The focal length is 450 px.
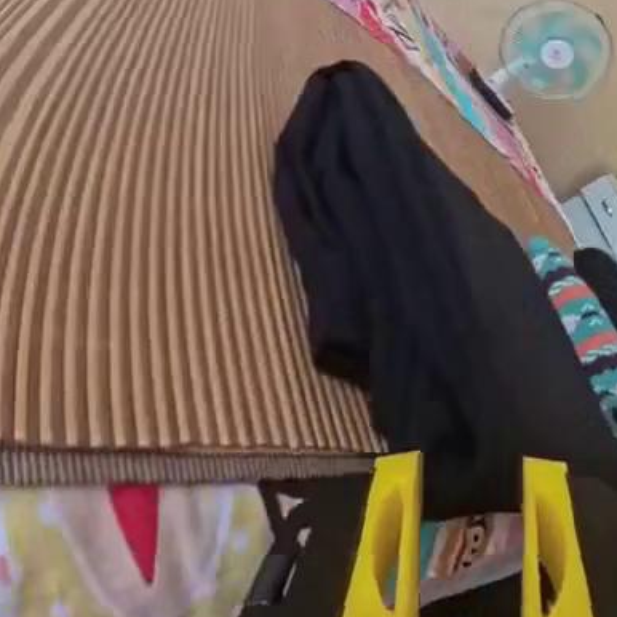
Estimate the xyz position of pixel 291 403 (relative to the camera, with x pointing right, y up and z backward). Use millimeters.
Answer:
(-9, -44, -218)

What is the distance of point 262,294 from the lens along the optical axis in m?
0.249

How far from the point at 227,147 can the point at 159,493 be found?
0.222m

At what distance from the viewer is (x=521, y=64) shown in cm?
134.6

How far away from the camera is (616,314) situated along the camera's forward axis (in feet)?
2.010

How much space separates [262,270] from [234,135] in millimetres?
119

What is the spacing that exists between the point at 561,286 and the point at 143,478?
0.703 m

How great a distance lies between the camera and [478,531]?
280 millimetres

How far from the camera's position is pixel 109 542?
5.55 inches

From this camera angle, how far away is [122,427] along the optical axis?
16.1 cm

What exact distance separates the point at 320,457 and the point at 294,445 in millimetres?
17

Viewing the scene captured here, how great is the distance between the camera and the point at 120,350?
17.8 cm

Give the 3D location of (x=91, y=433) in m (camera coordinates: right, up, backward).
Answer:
(-0.077, -0.036, -0.151)

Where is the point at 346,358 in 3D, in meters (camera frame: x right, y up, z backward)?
(0.019, -0.026, -0.239)

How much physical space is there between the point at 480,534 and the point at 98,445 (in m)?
0.265

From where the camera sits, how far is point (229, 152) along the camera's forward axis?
304 mm

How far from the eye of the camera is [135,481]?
0.156m

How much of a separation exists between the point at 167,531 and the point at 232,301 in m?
0.113
